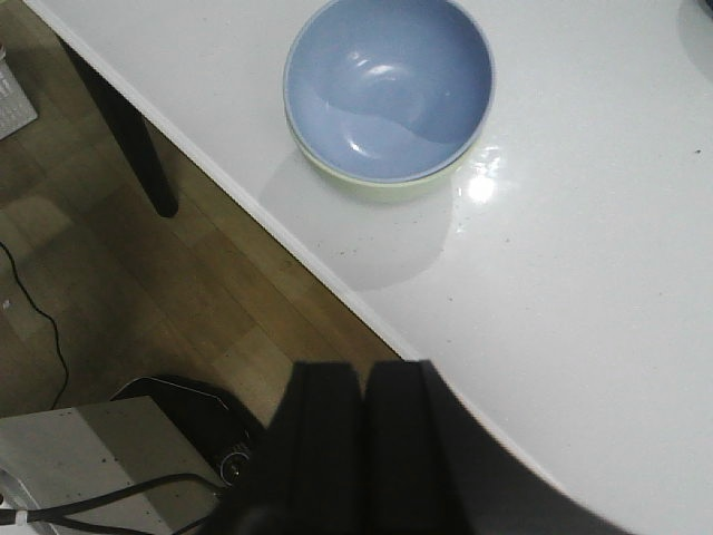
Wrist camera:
Comparing pixel (x=309, y=324) and pixel (x=665, y=302), the more distant object is pixel (x=309, y=324).
For pixel (x=277, y=134) versus pixel (x=87, y=241), closer to the camera is pixel (x=277, y=134).
A string stretched from pixel (x=87, y=241) to pixel (x=277, y=134) would measure 928 mm.
From the camera's viewpoint, the closer of pixel (x=233, y=196) and pixel (x=188, y=333) is pixel (x=233, y=196).
The Euclidean distance from pixel (x=665, y=302) to pixel (x=309, y=324) measures 810 mm.
Going straight from pixel (x=188, y=333) to pixel (x=233, y=196) covers 765 mm.
The camera sees pixel (x=461, y=237) at a depth of 387 mm.
